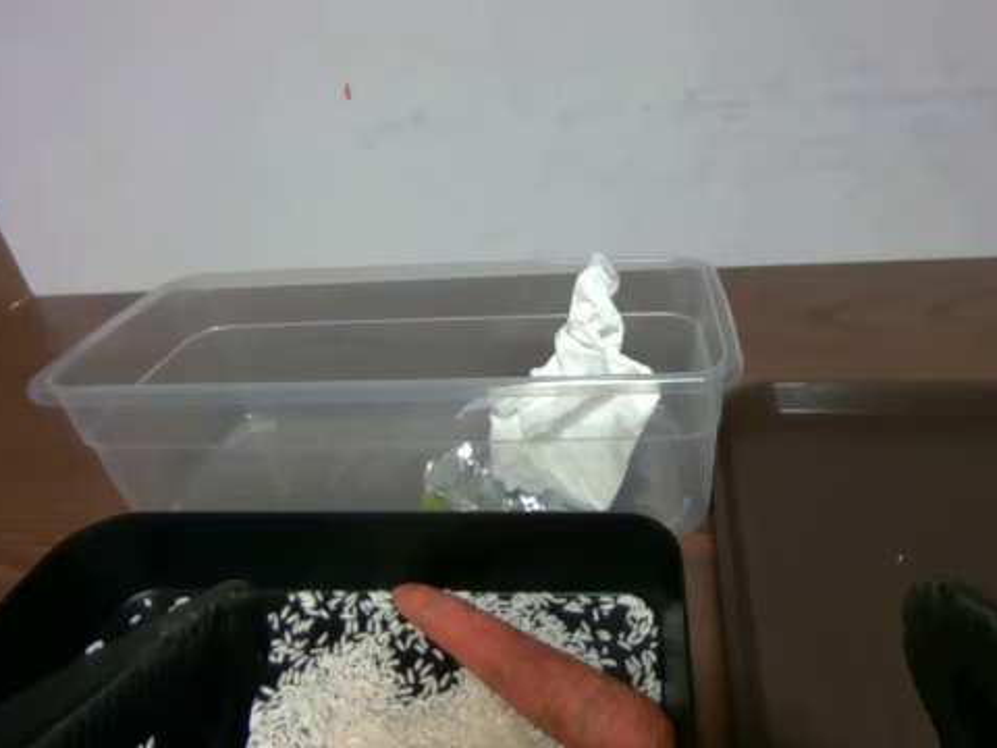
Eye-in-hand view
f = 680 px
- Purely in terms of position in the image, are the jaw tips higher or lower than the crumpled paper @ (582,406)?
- The jaw tips are lower in the image.
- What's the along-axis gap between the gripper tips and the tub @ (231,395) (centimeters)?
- 18.0cm forward.
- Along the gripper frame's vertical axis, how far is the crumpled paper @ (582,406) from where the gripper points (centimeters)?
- The gripper should go 6.7cm down.
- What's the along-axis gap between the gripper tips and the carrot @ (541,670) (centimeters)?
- 10.2cm forward.
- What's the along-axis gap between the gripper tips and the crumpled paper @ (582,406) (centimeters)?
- 18.2cm forward.
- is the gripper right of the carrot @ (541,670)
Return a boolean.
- true
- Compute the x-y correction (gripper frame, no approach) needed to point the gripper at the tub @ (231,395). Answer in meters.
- Go 0.151m to the left and 0.061m down.
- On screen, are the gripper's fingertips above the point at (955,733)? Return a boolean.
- True.
